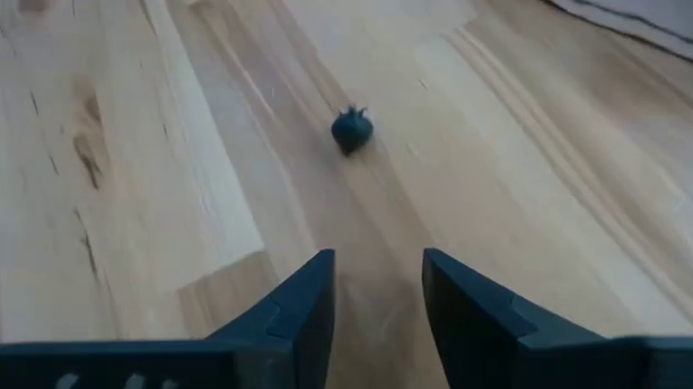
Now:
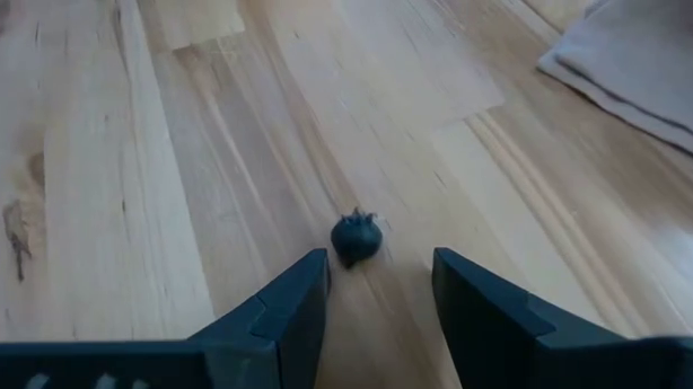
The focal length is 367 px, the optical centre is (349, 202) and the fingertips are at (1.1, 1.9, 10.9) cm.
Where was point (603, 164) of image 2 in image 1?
[570, 62]
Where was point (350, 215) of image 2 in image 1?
[345, 113]
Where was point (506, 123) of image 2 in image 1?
[480, 34]
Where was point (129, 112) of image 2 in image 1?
[159, 58]
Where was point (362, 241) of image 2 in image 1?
[355, 130]
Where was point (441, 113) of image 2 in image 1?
[422, 32]
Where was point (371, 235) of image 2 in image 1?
[363, 125]
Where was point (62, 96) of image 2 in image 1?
[102, 51]
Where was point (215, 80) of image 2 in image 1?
[225, 25]
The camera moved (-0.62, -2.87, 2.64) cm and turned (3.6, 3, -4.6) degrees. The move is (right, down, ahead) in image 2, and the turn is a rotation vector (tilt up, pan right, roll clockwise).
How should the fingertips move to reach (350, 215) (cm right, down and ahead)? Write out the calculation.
In image 1: (345, 113)
Lens distortion: small
Without the rotation = (345, 113) rotated by (-3.6, -3, 4.6) degrees = (332, 136)
Shift in y = 136 − 215 = -79 px
Pixels from centre = 136 − 202 = -66 px
Depth = (focal length × move down − pixels from centre × move ahead) / shift = (367 × (-2.87) − (-66) × 2.64) / (-79) = (-1053.29 − (-174.24)) / (-79) = -879.05 / (-79) = 11.1 cm
Right of the camera = (x − centre x) × depth / focal length = (350 − 349) × 11.1 / 367 = 0.0 cm
Down from the camera = (y − centre y) × depth / focal length = (215 − 202) × 11.1 / 367 = 0.4 cm
Offset = (right, down, depth) − fingertips = (0.0, 0.4, 11.1) − (1.1, 1.9, 10.9) = (-1.1, -1.5, 0.2) cm
Between the fingers? maybe
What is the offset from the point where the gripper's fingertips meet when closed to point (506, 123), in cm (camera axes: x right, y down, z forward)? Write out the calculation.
In image 1: (480, 34)
Lens distortion: small
Without the rotation = (480, 34) rotated by (-3.6, -3, 4.6) degrees = (467, 73)
Shift in y = 73 − 123 = -50 px
Pixels from centre = 73 − 202 = -129 px
Depth = (focal length × move down − pixels from centre × move ahead) / shift = (367 × (-2.87) − (-129) × 2.64) / (-50) = (-1053.29 − (-340.56)) / (-50) = -712.73 / (-50) = 14.3 cm
Right of the camera = (x − centre x) × depth / focal length = (506 − 349) × 14.3 / 367 = 6.1 cm
Down from the camera = (y − centre y) × depth / focal length = (123 − 202) × 14.3 / 367 = -3.1 cm
Offset = (right, down, depth) − fingertips = (6.1, -3.1, 14.3) − (1.1, 1.9, 10.9) = (5.0, -5.0, 3.4) cm
Between the fingers? no
